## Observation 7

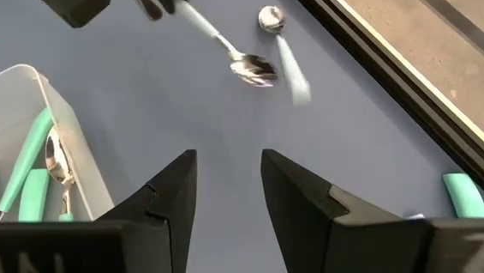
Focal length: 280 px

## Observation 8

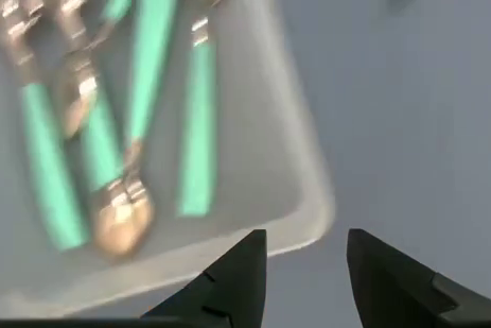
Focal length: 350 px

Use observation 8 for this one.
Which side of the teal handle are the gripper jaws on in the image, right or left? right
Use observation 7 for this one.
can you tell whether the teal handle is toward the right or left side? right
